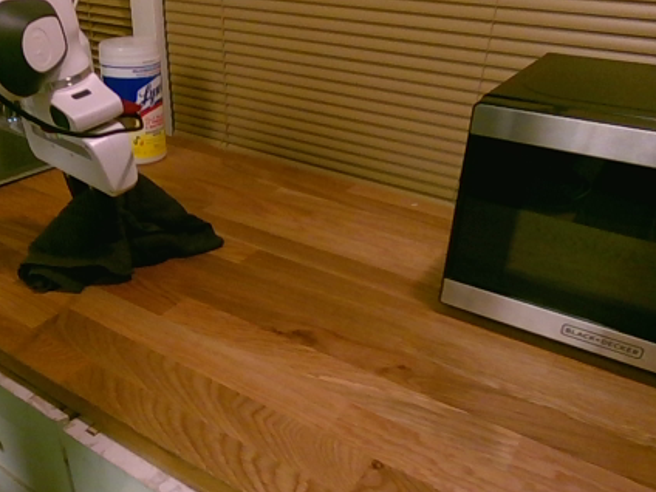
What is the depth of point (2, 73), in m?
0.552
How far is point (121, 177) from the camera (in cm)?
68.4
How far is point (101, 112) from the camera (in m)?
0.653
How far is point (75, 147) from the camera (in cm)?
70.5
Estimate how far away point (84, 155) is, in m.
0.691
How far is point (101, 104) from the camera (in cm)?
65.4
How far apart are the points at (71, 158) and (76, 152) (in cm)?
2.2
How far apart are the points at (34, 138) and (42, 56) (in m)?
0.215
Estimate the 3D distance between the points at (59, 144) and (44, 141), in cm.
4.4
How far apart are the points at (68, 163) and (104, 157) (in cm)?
9.3
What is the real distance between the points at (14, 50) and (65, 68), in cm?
10.8
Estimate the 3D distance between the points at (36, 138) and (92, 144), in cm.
16.1
